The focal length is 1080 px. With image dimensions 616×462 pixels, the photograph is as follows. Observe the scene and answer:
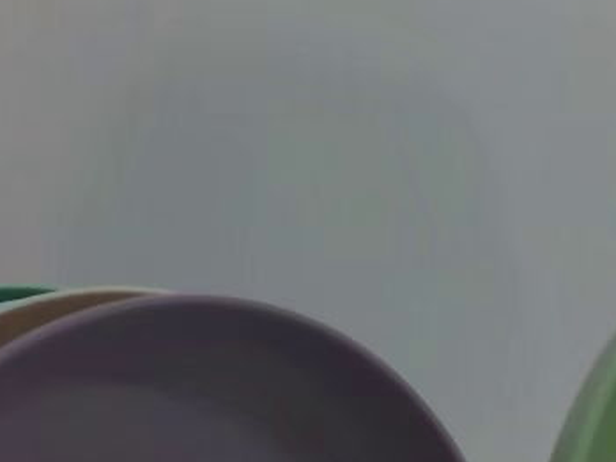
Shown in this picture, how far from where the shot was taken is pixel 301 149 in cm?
47.9

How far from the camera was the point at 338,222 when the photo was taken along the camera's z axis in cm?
48.5

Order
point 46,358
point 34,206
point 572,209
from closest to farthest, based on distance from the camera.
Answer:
point 46,358 → point 34,206 → point 572,209

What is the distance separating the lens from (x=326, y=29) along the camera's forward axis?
487mm

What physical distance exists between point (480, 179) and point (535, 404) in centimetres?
11.0

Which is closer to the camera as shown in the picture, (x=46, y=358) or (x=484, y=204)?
(x=46, y=358)

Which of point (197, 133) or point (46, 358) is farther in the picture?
point (197, 133)

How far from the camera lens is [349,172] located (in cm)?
48.8

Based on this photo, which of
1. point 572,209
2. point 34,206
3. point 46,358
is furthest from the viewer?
point 572,209

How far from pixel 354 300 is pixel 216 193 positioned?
8.0cm

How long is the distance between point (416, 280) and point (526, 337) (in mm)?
65

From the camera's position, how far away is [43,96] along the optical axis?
17.09 inches

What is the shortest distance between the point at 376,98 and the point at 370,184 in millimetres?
40

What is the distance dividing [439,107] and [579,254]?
10.3cm

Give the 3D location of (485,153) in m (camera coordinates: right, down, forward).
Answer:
(0.085, -0.037, 0.519)

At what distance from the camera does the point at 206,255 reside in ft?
1.50

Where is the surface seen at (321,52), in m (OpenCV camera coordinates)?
(0.006, -0.081, 0.486)

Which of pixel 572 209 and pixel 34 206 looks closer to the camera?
pixel 34 206

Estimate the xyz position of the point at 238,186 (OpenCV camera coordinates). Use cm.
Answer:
(-3.0, -1.9, 46.6)

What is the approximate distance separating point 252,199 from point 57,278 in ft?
0.30

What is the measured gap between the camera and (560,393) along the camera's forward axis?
1.740 feet

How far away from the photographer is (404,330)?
49.6cm

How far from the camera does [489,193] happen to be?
20.42 inches
